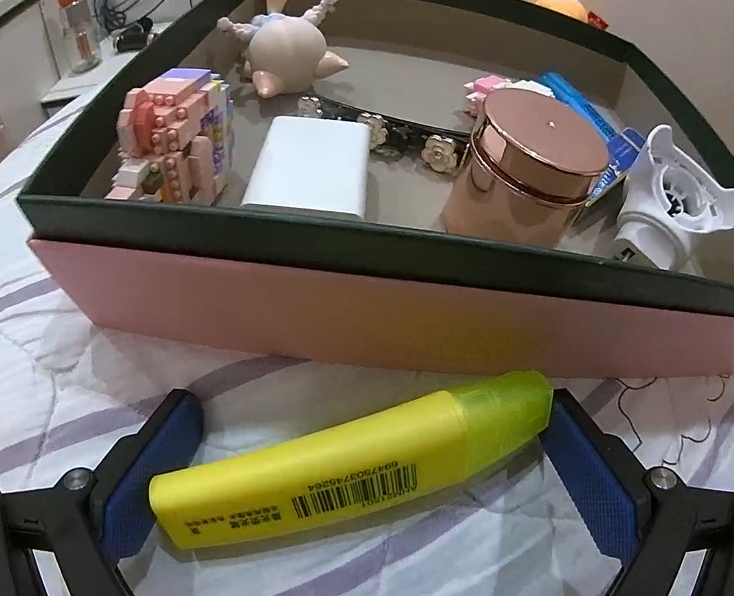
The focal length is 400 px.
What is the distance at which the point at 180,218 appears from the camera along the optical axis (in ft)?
0.244

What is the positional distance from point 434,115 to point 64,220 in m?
0.180

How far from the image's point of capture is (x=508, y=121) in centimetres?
10.7

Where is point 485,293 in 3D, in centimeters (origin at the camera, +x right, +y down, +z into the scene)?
(2.6, -0.1, 8.6)

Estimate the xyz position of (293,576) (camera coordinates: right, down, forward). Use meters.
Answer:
(-0.019, 0.074, 0.086)

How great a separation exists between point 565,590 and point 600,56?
0.322m

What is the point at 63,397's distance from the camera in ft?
0.326

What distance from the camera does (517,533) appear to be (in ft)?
0.323

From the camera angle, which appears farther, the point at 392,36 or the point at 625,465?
the point at 392,36

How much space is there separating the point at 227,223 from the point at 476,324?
63 mm

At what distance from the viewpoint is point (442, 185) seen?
16.6 cm

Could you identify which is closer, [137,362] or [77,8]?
[137,362]

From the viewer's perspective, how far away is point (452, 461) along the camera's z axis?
0.295 ft

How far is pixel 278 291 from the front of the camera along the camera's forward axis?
0.090 m

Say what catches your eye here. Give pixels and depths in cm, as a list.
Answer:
- shallow box (376,298): 9.0 cm
- pig figurine (285,45): 16.1 cm
- rose-gold jar (528,167): 10.4 cm
- white rectangular block (310,167): 12.9 cm
- yellow highlighter (355,467): 8.3 cm
- white plastic fitting (669,197): 14.1 cm

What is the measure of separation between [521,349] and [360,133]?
0.095 m

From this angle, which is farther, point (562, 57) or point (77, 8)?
point (77, 8)

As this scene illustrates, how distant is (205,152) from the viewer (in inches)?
4.50
